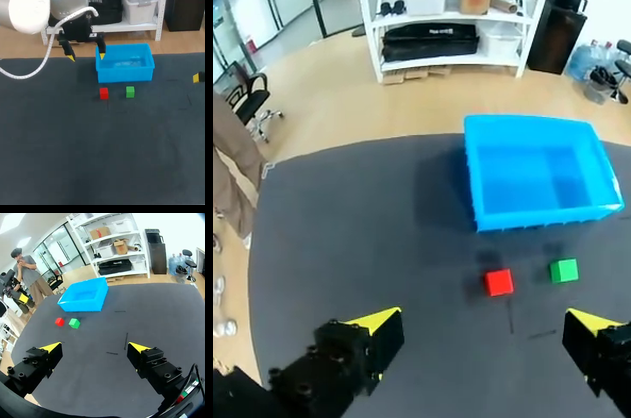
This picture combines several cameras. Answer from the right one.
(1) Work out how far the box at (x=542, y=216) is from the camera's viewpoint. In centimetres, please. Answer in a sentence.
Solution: The distance from the camera to the box at (x=542, y=216) is 25 cm.
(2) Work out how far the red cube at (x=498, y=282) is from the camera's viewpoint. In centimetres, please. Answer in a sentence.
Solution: The distance from the camera to the red cube at (x=498, y=282) is 26 cm.
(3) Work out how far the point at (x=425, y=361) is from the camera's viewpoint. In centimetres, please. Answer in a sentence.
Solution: The distance from the camera to the point at (x=425, y=361) is 25 cm.
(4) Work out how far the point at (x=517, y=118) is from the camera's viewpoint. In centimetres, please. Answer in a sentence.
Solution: The distance from the camera to the point at (x=517, y=118) is 30 cm.
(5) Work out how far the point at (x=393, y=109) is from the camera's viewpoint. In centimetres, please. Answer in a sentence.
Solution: The distance from the camera to the point at (x=393, y=109) is 144 cm.
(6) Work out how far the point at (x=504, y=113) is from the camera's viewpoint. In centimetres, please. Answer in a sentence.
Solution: The distance from the camera to the point at (x=504, y=113) is 131 cm.
